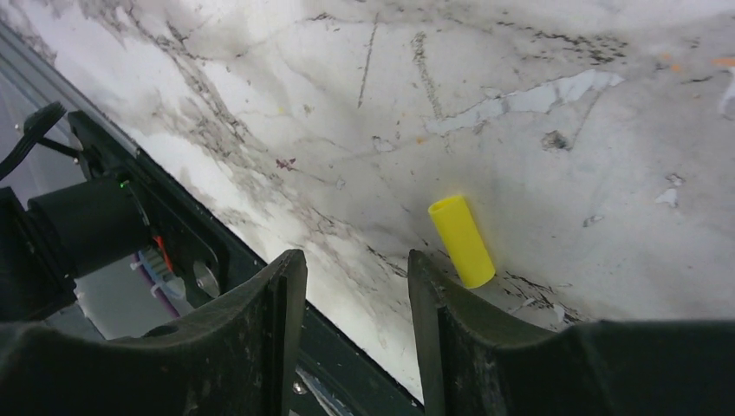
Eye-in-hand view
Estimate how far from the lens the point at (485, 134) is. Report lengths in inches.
4.5in
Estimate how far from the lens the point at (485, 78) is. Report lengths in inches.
4.2in
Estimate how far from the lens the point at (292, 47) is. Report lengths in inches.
5.7in
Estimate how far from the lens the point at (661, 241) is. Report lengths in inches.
3.8in
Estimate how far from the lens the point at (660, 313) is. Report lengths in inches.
4.1in
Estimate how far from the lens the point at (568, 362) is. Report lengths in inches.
1.4in
